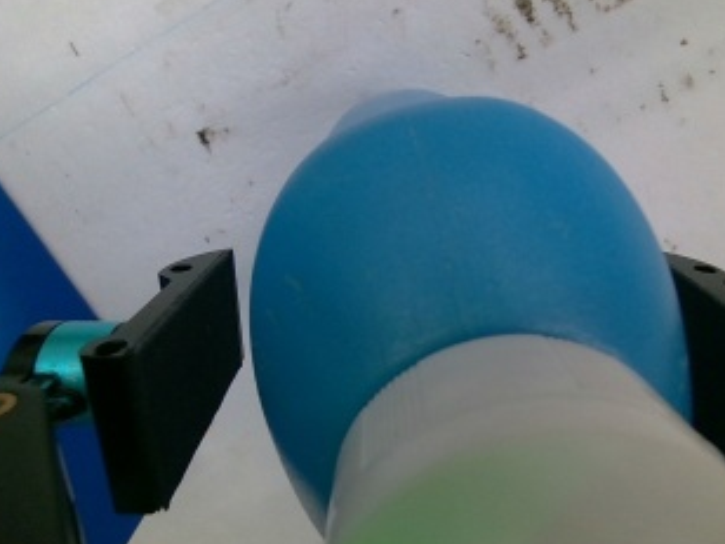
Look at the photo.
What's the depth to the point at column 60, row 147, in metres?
0.215 metres.
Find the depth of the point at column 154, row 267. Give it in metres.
0.229 metres.
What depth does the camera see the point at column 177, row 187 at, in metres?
0.218 metres.
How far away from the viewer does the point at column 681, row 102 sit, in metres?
0.199 metres.
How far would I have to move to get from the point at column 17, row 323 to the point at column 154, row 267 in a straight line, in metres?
0.054 metres.
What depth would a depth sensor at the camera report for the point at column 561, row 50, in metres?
0.196 metres.
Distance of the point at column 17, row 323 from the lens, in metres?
0.196 metres.
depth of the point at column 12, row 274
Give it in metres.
0.203 metres.
